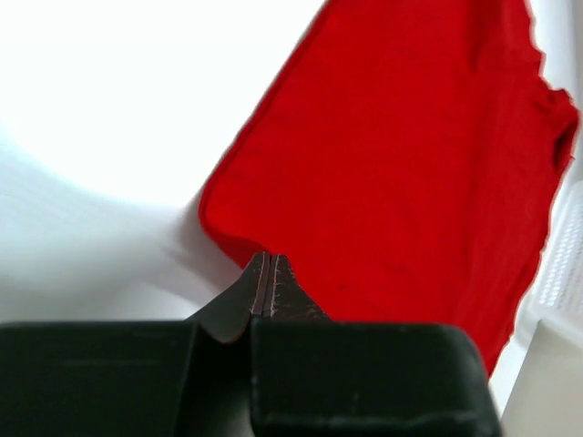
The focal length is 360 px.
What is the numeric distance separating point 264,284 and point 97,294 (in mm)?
98

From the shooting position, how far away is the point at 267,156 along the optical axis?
214mm

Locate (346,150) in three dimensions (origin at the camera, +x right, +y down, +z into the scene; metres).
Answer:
(0.043, -0.050, 0.250)

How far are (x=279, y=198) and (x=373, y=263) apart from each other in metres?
0.112

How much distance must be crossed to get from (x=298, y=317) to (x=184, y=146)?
119 mm

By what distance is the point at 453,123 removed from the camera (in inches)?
12.80

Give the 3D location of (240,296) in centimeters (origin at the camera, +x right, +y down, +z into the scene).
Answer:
(-1.2, 2.0, 9.6)

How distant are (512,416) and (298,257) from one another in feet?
2.654

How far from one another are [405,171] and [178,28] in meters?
0.207

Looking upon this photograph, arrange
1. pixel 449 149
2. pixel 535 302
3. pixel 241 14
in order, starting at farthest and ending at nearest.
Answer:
pixel 535 302 > pixel 449 149 > pixel 241 14

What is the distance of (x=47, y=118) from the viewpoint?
0.135 m

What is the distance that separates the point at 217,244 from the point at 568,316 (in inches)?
27.65

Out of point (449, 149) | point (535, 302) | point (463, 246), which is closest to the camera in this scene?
point (449, 149)

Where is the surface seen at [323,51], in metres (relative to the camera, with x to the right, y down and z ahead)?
(0.024, -0.105, 0.218)

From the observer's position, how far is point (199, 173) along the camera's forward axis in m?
0.181

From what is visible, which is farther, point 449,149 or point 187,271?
point 449,149

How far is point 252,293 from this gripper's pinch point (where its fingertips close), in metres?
0.051

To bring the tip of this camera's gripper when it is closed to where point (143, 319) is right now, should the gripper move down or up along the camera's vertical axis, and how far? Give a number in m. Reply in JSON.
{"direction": "down", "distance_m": 0.032}

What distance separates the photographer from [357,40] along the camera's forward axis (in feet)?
0.769

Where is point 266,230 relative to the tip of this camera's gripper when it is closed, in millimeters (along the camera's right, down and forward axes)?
(-6, -11, 72)

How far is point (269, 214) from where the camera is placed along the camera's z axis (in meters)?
0.221

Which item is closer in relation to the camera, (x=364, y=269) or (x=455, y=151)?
(x=364, y=269)

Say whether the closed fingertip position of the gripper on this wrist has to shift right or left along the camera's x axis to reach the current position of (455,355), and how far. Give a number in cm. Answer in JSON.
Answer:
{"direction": "right", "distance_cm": 2.1}

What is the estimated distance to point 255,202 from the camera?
0.214m

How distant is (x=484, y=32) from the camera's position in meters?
0.327

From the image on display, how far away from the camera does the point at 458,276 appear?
38.3 centimetres

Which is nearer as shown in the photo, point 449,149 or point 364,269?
point 364,269
